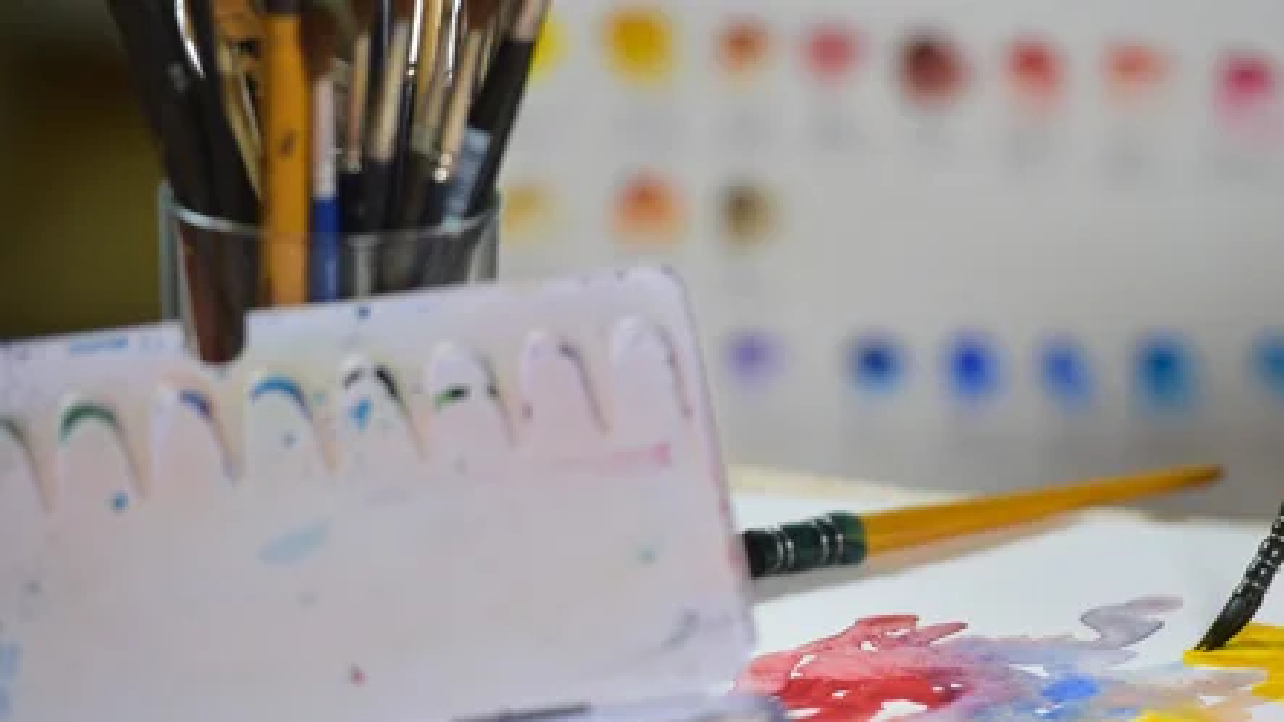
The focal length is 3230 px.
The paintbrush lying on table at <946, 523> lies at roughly 921 millimetres from the camera.
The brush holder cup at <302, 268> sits 731 millimetres from the camera.
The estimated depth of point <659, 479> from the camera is 720 millimetres.
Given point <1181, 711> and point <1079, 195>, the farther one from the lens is point <1079, 195>.
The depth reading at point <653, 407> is 719 millimetres.
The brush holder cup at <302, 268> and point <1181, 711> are 244 millimetres apart.
